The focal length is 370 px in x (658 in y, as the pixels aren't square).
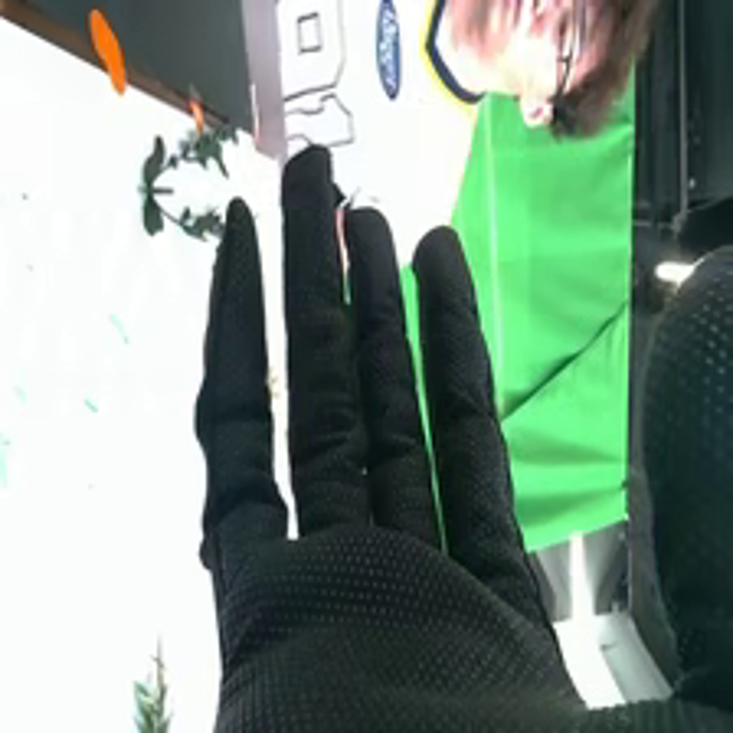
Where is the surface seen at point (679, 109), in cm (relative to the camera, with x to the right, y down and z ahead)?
(202.4, -93.9, 240.3)

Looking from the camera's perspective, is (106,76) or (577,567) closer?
(106,76)

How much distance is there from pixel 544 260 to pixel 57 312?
1.490 m

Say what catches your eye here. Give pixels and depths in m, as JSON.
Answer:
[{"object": "leafy sprig", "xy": [152, 214], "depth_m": 0.208}]

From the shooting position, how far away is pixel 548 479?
1469mm

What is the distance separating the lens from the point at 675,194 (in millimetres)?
2430

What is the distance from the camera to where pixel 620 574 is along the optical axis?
10.735 ft

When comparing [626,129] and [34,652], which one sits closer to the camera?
[34,652]

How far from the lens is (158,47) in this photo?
0.225 meters

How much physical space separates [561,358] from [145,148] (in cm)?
149.2

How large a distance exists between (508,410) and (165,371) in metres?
1.411

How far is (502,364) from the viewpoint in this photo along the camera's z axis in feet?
4.723

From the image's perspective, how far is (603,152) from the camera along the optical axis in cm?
134.1

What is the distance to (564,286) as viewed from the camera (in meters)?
1.397

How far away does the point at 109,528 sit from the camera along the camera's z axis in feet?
0.538

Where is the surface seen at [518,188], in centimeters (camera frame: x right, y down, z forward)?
(55.2, -36.8, 137.0)

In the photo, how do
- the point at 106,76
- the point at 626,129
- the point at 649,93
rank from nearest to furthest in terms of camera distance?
the point at 106,76 < the point at 626,129 < the point at 649,93

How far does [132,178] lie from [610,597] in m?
4.047
